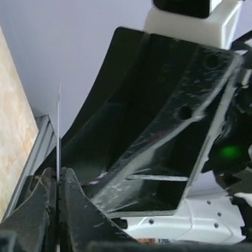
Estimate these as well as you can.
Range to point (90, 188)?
15.9 cm

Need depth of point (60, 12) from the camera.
63.3 cm

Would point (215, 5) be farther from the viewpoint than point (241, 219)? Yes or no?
No

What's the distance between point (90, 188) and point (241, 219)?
41.9 cm

